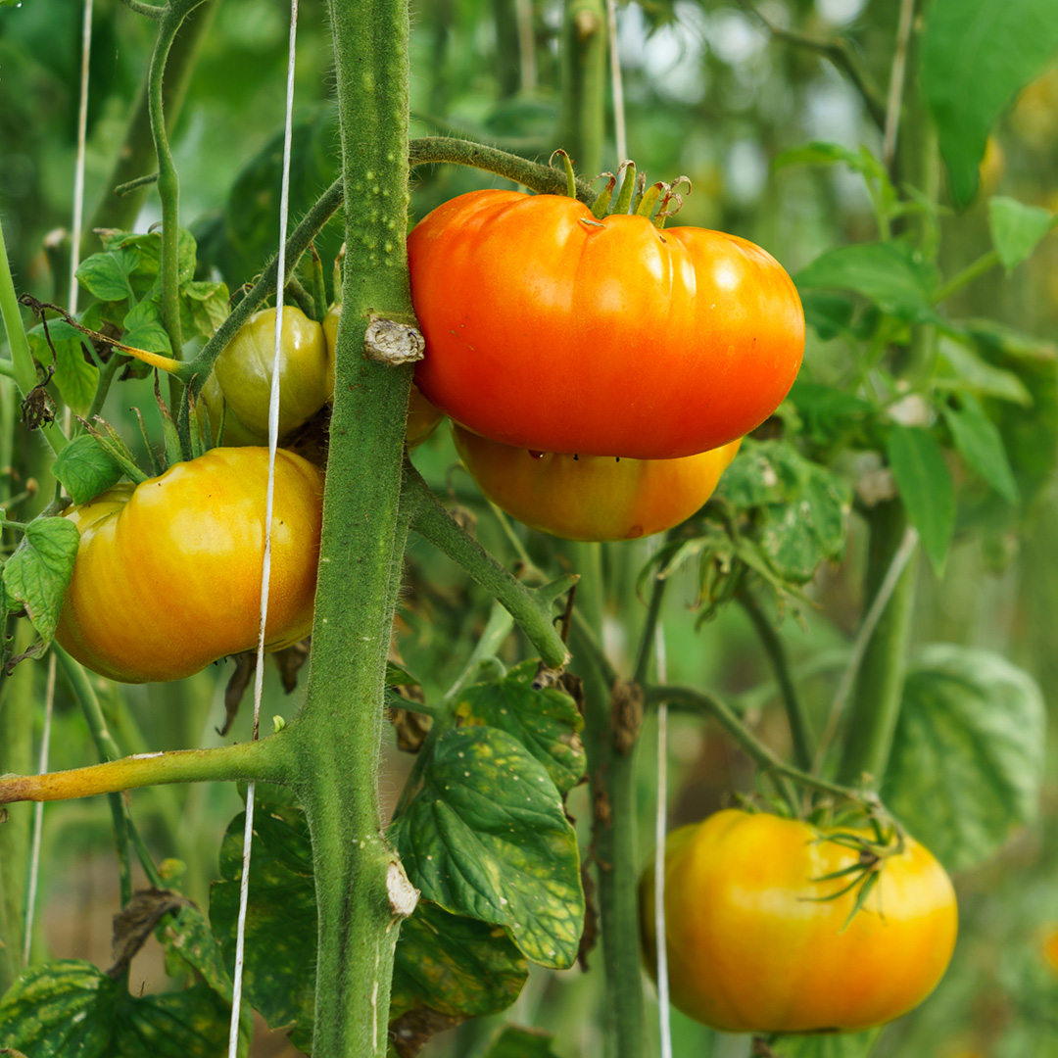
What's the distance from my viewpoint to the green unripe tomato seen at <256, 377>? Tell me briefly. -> About 443 millimetres.
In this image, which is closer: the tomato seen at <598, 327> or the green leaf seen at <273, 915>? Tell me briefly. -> The tomato sits closer.
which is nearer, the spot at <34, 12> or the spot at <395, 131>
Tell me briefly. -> The spot at <395, 131> is the nearer one.
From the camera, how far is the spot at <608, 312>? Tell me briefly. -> It's 402 millimetres away.
